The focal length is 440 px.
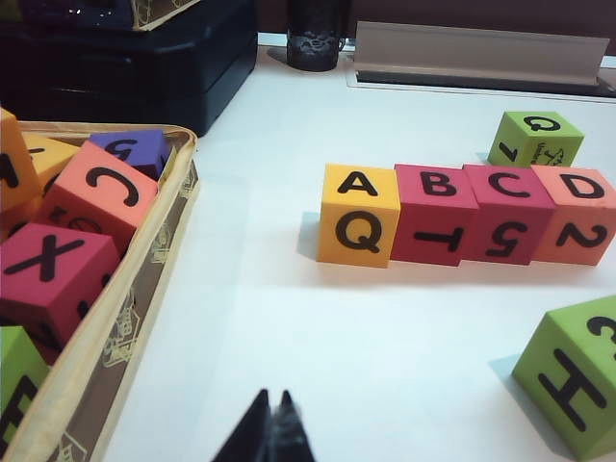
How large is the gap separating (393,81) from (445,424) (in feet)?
1.602

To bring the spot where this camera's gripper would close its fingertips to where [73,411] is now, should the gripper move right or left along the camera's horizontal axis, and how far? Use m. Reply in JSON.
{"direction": "left", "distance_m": 0.084}

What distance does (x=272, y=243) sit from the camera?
317 mm

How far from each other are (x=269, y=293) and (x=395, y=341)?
83 mm

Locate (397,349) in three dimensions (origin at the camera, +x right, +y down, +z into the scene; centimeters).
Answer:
(4.7, 6.7, 25.0)

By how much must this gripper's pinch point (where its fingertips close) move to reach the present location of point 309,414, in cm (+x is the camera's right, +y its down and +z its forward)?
(0.6, 5.2, 12.1)

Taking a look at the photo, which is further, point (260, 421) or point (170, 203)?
point (170, 203)

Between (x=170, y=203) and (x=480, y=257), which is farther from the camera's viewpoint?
(x=480, y=257)

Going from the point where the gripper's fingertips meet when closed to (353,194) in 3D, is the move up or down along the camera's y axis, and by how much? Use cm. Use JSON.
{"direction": "up", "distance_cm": 6.2}

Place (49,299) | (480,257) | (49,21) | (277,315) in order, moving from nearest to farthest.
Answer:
1. (49,299)
2. (277,315)
3. (480,257)
4. (49,21)

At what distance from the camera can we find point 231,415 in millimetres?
214

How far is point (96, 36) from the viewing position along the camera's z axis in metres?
0.375

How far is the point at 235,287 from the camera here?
28.1 cm

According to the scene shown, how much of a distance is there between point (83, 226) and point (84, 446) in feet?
0.394

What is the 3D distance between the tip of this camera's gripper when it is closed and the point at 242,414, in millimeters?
133

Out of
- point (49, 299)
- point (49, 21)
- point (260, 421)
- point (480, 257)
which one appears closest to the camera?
point (260, 421)

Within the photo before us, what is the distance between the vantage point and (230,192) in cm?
36.5

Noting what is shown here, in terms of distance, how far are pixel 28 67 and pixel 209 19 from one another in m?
0.172

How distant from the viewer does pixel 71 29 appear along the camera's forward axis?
0.382 m

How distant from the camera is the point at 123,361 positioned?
22.3 centimetres

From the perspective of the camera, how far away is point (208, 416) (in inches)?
8.36

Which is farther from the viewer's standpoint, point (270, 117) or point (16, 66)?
point (270, 117)

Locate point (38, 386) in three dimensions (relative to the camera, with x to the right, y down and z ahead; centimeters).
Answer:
(-12.1, 6.7, 19.1)

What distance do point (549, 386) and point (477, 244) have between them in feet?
0.367

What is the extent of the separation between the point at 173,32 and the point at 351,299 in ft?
0.979

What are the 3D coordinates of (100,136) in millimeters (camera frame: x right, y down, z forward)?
(-156, -70, 318)

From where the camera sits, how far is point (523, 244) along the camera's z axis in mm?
304
